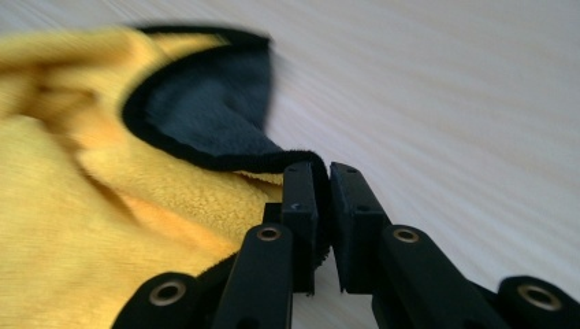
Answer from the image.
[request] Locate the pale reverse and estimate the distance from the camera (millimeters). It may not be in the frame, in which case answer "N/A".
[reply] N/A
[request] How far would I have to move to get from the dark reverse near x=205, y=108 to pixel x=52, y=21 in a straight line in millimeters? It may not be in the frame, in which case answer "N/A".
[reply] 172 mm.
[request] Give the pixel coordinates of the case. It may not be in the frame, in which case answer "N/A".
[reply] N/A
